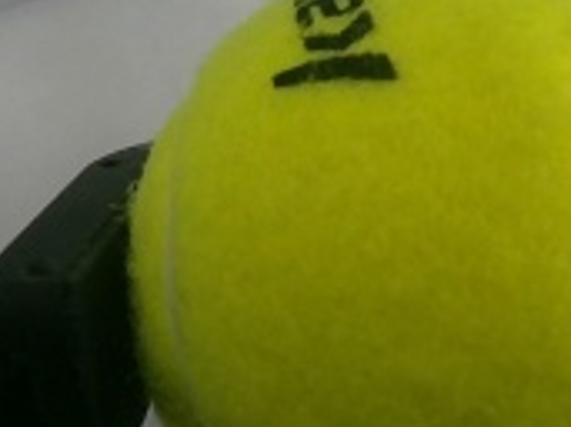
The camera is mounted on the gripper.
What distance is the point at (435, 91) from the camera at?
Somewhere near 2.4 inches.
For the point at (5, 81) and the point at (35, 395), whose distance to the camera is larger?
My answer is the point at (5, 81).
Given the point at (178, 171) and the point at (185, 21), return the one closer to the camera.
That's the point at (178, 171).
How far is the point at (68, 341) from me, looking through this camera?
Somewhere near 2.9 inches.
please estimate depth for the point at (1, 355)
I'd estimate 3.0 inches.
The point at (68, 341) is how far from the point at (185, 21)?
Best guess: 3.5 inches.
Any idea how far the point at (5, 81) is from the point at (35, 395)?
The distance is about 3.6 inches.
